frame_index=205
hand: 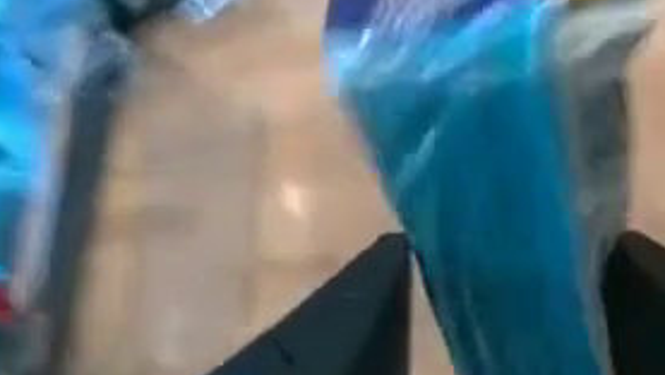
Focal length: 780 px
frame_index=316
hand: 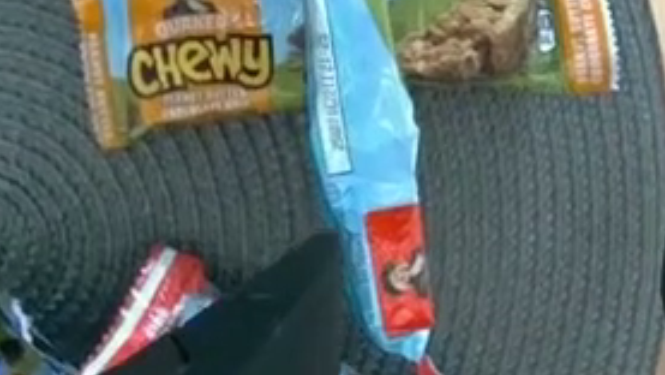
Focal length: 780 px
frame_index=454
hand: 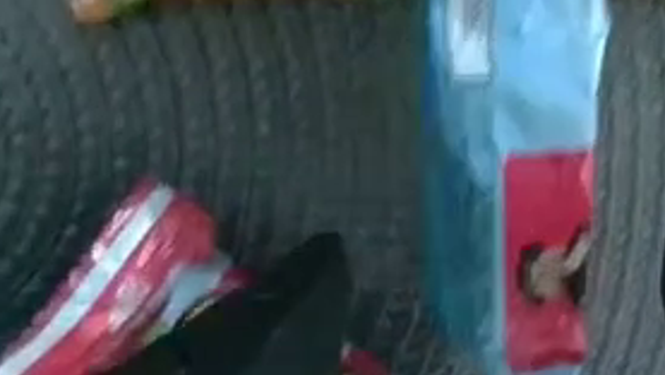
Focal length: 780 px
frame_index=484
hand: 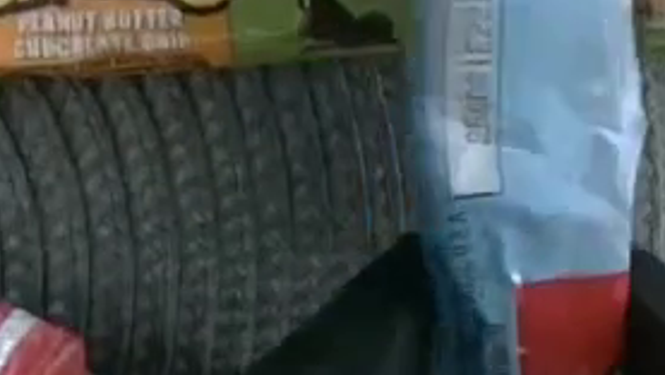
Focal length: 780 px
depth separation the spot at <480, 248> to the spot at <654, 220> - 4.3 centimetres
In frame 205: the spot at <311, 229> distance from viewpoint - 50.4 centimetres
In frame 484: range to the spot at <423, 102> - 7.9 centimetres
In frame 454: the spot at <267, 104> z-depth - 13.1 centimetres
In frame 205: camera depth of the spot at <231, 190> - 59.4 centimetres
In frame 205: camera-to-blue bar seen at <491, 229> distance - 9.2 centimetres
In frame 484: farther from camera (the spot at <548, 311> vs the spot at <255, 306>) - the spot at <255, 306>
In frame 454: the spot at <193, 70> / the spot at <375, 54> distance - 3.0 centimetres
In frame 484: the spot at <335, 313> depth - 8.0 centimetres
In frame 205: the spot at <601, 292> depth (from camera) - 9.7 centimetres
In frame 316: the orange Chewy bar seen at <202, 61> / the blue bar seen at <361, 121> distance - 4.6 centimetres
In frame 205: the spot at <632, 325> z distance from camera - 9.1 centimetres
